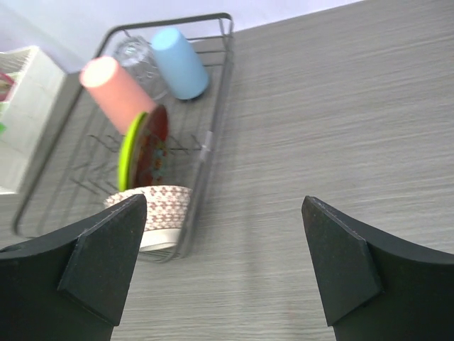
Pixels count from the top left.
How far past the fingertips, in the pointing direction, is the light blue cup at pixel (181, 69)? Reply in plain English. The forward offset of the light blue cup at pixel (181, 69) from the gripper's fingertips along the approach axis is 34.3 cm.
how far till the fingertips are even with the patterned white bowl at pixel (167, 202)
Reply in plain English. The approach-axis offset between the TCP and the patterned white bowl at pixel (167, 202) is 9.5 cm.
Work out how far left or right the yellow-green plate at pixel (128, 143) is from the claw. Reply in plain English. The lateral shift required before the jaws line up with the yellow-green plate at pixel (128, 143) is 12.2 cm to the left.
Which way is the light blue cup at pixel (181, 69) from the fingertips, left or right, and how far? Reply in plain English. Measured sideways from the fingers, the position of the light blue cup at pixel (181, 69) is 7.6 cm to the left.
Which way should the end effector shift to line up with the pink cup at pixel (120, 97), left or right? Reply in plain English. Relative to the gripper, the pink cup at pixel (120, 97) is on the left.
